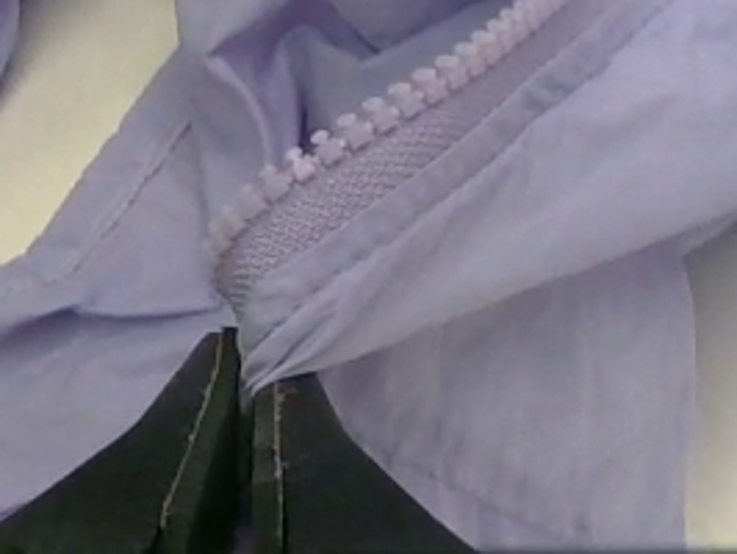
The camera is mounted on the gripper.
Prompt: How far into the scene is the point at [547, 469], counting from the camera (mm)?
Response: about 238mm

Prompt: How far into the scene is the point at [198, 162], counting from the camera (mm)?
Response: about 300mm

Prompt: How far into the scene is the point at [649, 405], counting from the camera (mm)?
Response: about 245mm

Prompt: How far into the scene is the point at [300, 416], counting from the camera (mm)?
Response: about 114mm

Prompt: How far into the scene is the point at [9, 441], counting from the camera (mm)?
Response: about 283mm

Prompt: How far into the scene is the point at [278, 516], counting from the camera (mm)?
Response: about 88mm

